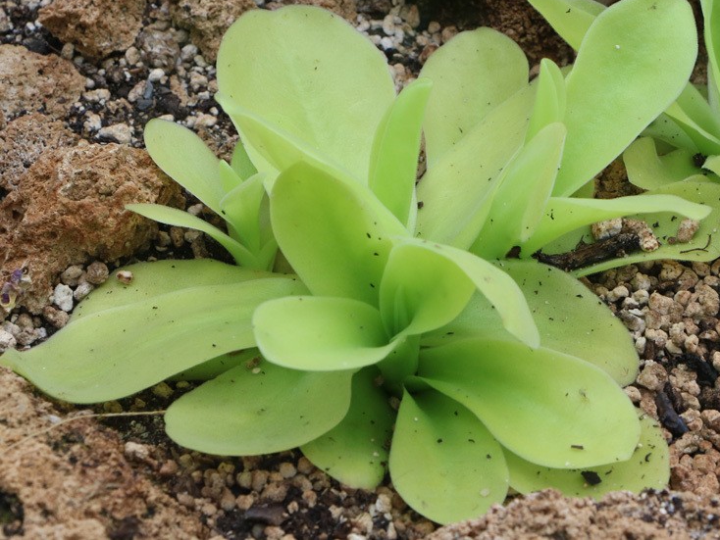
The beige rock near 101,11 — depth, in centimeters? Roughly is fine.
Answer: 69 cm
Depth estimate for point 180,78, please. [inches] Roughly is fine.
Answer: 28 in
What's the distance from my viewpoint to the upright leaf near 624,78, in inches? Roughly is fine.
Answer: 25 in
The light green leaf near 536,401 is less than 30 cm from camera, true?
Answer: no
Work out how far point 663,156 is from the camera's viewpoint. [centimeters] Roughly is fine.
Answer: 69 cm
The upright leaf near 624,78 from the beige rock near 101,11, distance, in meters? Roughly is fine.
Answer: 0.25 m
